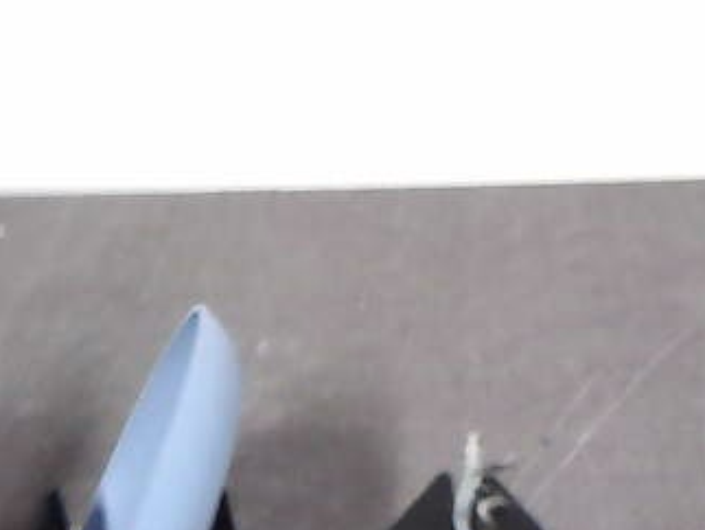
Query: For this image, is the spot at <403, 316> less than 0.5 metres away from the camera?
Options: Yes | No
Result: No
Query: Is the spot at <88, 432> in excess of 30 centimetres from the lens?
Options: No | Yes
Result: Yes
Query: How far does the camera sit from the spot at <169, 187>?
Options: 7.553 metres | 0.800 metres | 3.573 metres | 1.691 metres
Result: 0.800 metres
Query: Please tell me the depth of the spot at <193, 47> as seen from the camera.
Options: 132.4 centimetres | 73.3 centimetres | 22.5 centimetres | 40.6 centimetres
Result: 73.3 centimetres
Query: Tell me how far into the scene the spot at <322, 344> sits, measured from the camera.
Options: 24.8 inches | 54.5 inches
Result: 24.8 inches
